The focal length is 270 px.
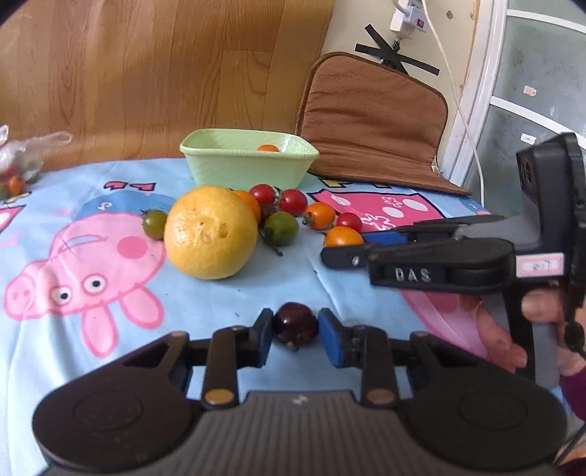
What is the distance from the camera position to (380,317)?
0.192 meters

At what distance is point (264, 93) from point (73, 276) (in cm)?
44.6

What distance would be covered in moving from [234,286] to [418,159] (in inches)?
23.51

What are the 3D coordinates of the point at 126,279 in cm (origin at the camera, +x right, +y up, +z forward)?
(-13.1, -2.1, 17.7)

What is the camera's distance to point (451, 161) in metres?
0.640

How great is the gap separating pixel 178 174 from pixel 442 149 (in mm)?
660

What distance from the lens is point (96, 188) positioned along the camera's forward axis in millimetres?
288

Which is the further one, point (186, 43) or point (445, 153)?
point (445, 153)

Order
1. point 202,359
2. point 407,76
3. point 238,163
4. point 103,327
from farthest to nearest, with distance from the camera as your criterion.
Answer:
point 407,76
point 238,163
point 103,327
point 202,359

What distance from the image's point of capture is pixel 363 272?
9.04 inches

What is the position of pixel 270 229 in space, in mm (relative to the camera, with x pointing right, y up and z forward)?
(-25, 19, 231)

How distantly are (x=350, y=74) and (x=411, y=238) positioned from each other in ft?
1.363

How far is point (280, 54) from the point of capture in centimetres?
40.2

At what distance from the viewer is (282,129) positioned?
50.9 centimetres

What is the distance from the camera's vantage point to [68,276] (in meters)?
0.163

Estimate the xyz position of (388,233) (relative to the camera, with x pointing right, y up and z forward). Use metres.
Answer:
(0.075, 0.016, 0.223)

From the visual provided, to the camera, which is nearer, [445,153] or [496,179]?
[496,179]

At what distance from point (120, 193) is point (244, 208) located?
21.5 centimetres

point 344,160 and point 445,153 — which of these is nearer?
point 344,160

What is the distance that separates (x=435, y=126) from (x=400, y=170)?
0.200m

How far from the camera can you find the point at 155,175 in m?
0.343

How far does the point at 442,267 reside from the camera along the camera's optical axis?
12.9 centimetres

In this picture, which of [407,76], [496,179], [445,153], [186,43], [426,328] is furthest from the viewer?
[445,153]
